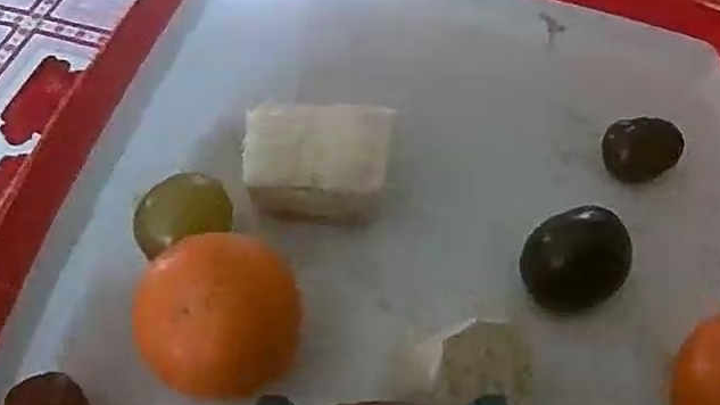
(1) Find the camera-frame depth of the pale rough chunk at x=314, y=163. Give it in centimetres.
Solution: 16.6 centimetres
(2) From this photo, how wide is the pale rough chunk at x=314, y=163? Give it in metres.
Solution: 0.035 metres
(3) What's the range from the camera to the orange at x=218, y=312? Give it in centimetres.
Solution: 13.4 centimetres
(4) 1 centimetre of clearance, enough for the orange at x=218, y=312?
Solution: no
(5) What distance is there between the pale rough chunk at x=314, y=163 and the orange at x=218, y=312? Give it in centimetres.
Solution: 4.8 centimetres
